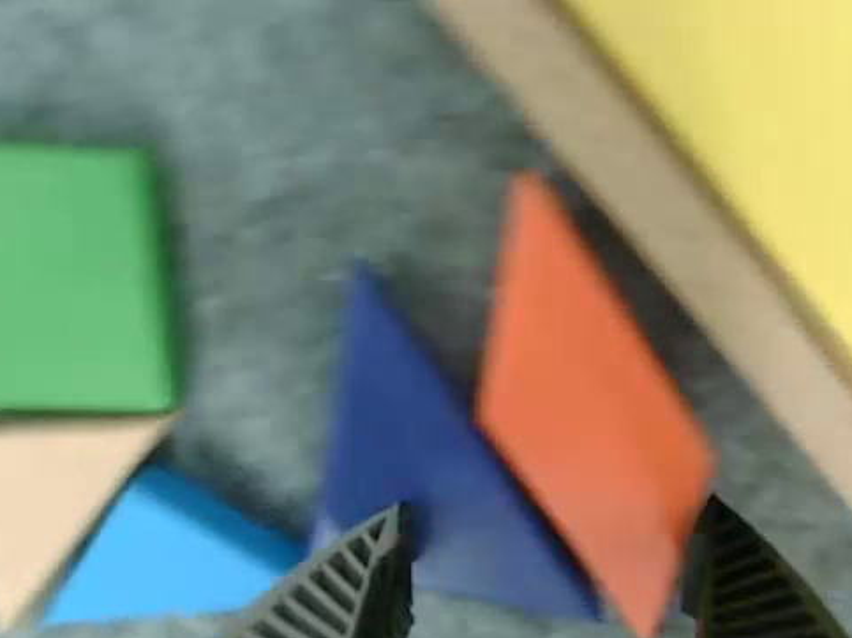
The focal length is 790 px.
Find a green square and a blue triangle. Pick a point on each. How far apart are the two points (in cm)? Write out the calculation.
Green square: pixel (50, 293), depth ≈ 10.6 cm
Blue triangle: pixel (408, 443), depth ≈ 11.5 cm
Difference in the image plane ≈ 5.1 cm
Depth difference = 11.5 - 10.6 = 0.9 cm
Distance = √(difference in the image plane² + depth difference²) = √(5.1² + 0.9²) = 5.2 cm
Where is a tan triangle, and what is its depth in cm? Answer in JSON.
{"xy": [30, 482], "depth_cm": 11.4}
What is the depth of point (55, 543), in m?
0.117
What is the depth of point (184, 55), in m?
0.106
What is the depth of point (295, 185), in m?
0.110
